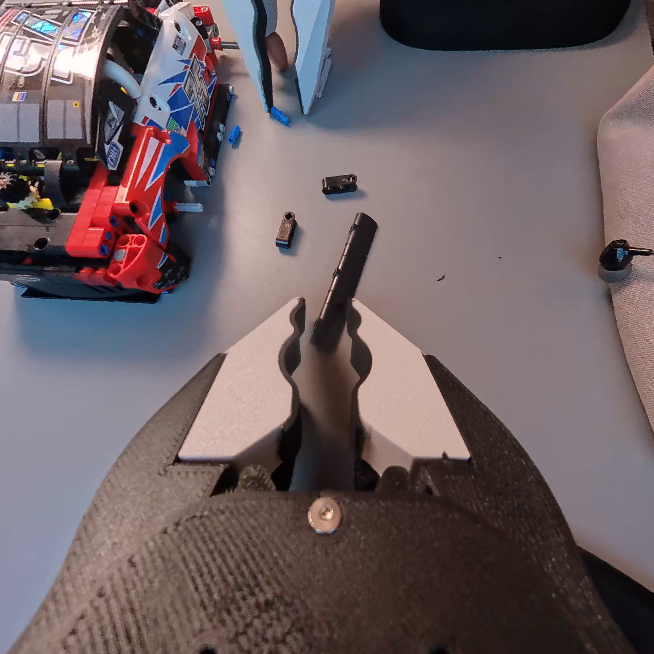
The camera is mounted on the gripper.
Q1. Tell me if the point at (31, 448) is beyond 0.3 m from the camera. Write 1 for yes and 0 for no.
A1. 0

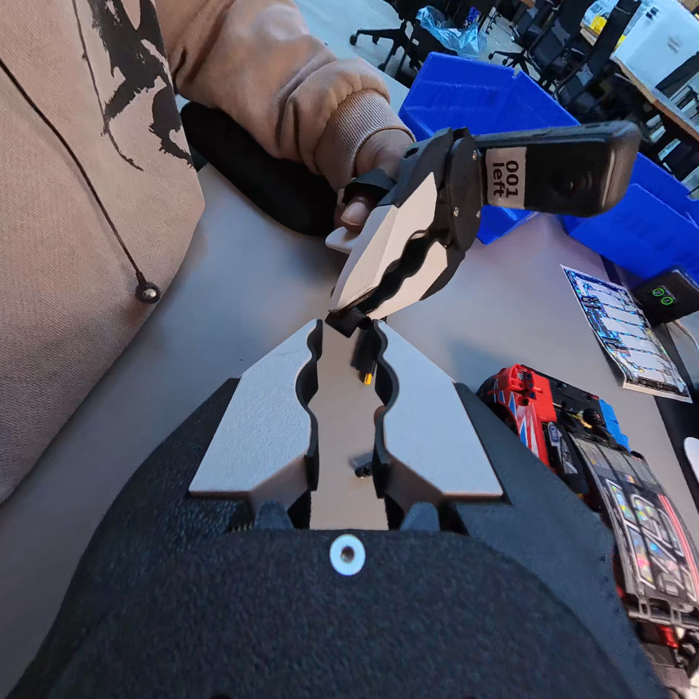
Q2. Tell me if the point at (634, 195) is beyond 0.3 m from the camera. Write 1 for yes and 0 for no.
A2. 1

